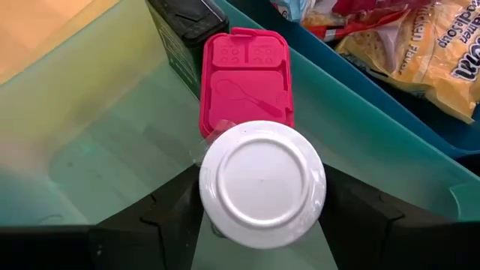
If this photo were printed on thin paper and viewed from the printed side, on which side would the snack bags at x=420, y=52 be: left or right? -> Right
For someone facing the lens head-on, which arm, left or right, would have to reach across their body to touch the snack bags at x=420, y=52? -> Right
